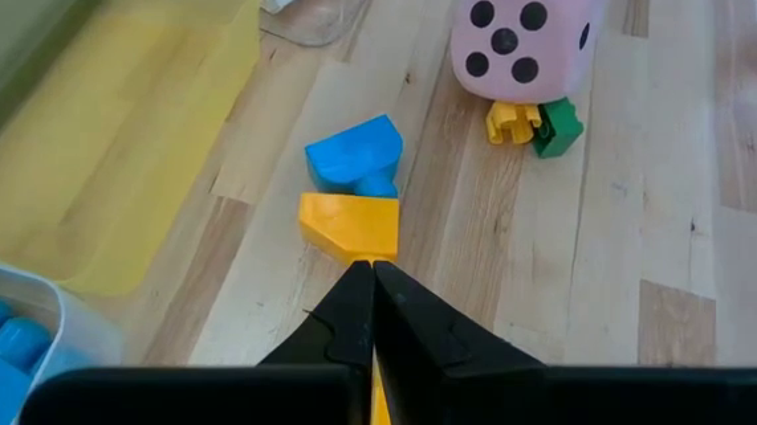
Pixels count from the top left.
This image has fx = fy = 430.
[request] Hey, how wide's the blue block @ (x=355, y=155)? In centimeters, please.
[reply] 6.4
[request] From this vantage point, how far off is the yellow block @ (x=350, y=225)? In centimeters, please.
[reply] 26.7
